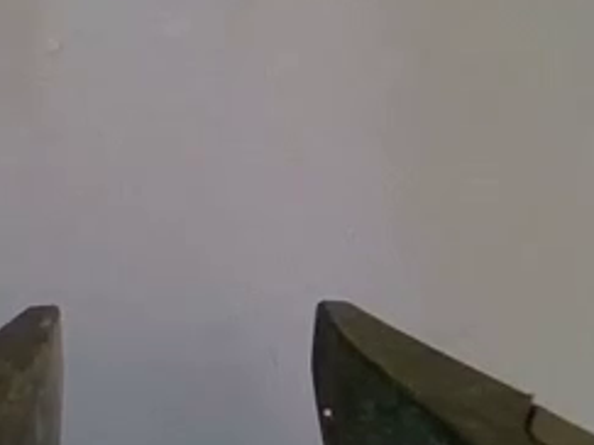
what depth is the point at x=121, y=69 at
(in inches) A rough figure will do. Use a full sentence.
Relative to the camera, the point at x=121, y=69 sits at a depth of 6 in.
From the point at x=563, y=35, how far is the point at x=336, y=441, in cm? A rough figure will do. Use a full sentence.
Measured point to point, the point at x=563, y=35 and the point at x=336, y=441 are 12 cm apart.
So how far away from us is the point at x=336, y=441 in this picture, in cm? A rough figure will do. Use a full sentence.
From where the picture was taken, the point at x=336, y=441 is about 10 cm away.
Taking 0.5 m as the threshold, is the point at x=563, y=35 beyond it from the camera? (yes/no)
no
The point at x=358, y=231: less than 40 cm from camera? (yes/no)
yes
